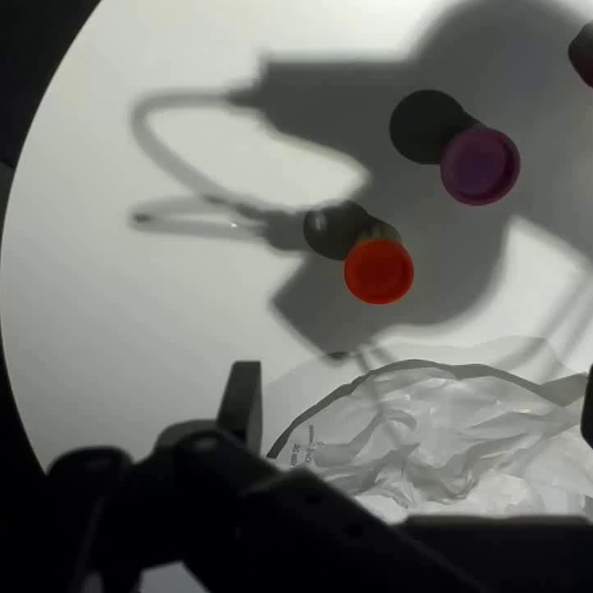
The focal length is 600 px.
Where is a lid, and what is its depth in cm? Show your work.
Pixel: (380, 268)
Opposite edges: (344, 271), (413, 271)
Size in the image = 413 - 344 = 69 px
True size ≈ 5.1 cm
Depth = focal length * true size / size in the image = 600 * 5.1 / 69 = 44.3 cm
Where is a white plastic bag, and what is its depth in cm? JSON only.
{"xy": [427, 439], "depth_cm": 55.5}
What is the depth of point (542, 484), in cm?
57.5
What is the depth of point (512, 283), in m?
0.491
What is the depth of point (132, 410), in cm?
59.8
